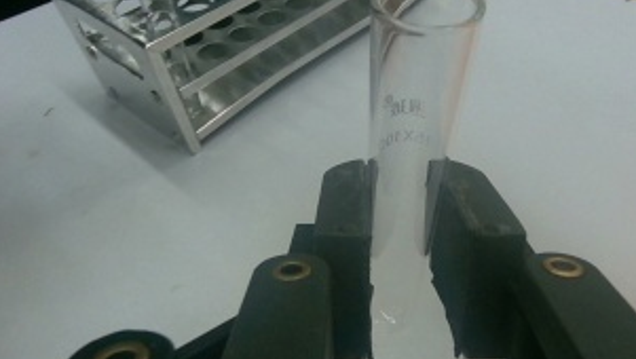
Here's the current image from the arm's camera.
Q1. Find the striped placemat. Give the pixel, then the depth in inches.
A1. I can't find the striped placemat in this picture.

Q2. How far away does pixel (596,294) sit from the point where this was shot in inches?
A2. 2.4 inches.

